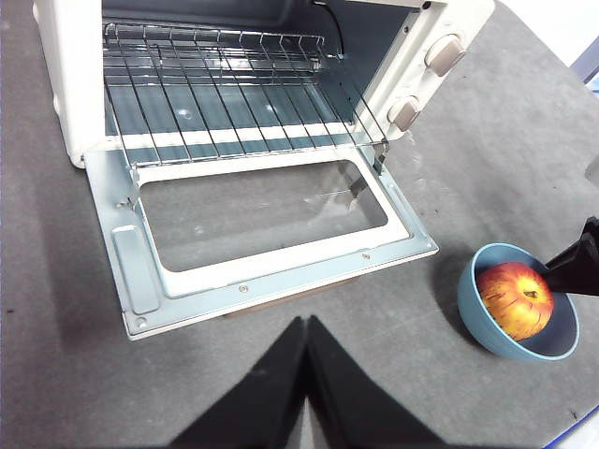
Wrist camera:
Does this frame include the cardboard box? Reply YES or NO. NO
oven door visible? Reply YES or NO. YES
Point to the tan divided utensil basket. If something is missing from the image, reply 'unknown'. unknown
